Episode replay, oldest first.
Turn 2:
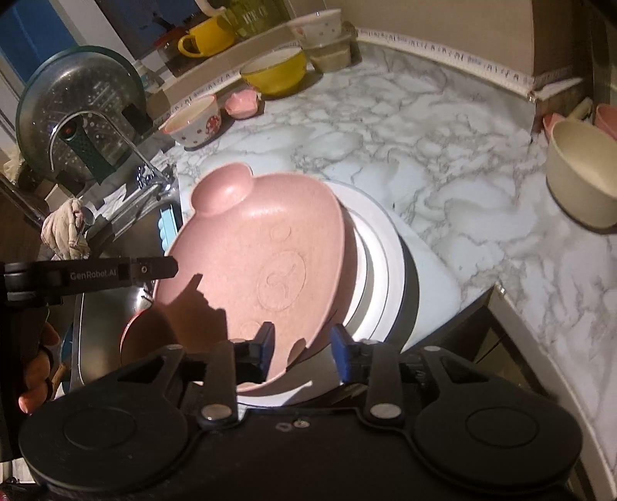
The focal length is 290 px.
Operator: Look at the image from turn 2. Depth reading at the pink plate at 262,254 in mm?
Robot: 224 millimeters.
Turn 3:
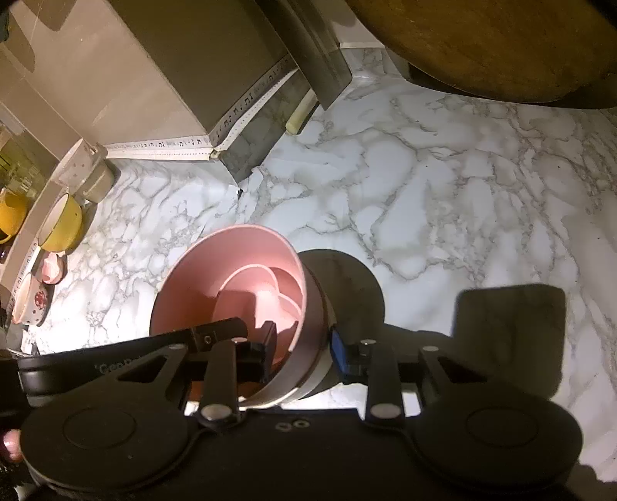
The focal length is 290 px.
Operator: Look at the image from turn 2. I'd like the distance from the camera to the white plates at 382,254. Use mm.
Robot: 205 millimeters.
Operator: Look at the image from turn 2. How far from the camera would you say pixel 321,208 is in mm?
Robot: 205 millimeters.
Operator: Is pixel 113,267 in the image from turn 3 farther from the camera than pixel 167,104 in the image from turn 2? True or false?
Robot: False.
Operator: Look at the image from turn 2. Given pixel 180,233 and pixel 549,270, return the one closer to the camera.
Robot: Pixel 549,270.
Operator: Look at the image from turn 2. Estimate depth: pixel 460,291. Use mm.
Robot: 194 millimeters.
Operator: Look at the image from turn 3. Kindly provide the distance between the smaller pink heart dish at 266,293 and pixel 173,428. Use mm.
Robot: 137 millimeters.
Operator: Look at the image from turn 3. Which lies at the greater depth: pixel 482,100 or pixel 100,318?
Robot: Pixel 100,318.
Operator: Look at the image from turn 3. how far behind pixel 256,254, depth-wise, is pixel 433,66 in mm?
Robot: 80 millimeters.
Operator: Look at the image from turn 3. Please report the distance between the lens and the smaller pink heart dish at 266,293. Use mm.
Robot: 184 millimeters.
